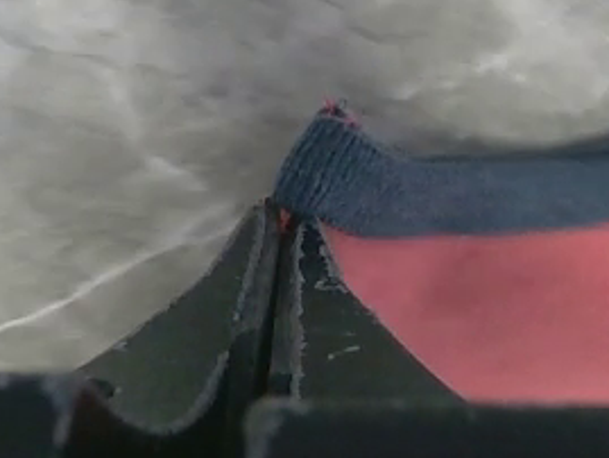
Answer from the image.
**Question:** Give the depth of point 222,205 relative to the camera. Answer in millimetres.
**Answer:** 184

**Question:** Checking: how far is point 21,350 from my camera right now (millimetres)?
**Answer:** 191

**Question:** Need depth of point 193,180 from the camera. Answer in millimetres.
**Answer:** 180

